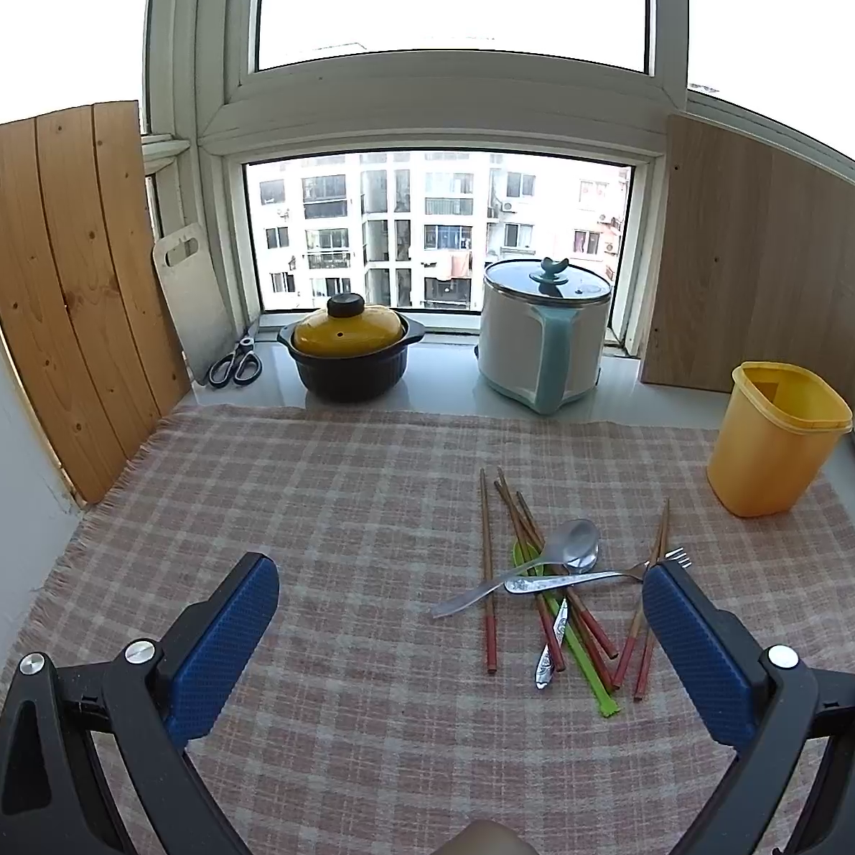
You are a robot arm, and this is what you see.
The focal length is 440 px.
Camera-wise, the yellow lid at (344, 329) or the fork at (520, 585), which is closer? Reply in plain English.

Of the yellow lid at (344, 329) and the fork at (520, 585), the camera is closer to the fork.

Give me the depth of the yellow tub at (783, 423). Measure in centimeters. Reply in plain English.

In camera coordinates, the yellow tub at (783, 423) has a depth of 32.4 centimeters.

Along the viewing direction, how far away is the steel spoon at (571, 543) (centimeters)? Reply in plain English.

Relative to the camera, the steel spoon at (571, 543) sits at a depth of 37.0 centimeters.

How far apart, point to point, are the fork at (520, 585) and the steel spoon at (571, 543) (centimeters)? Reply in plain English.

Measured point to point, the fork at (520, 585) and the steel spoon at (571, 543) are 6.6 centimeters apart.

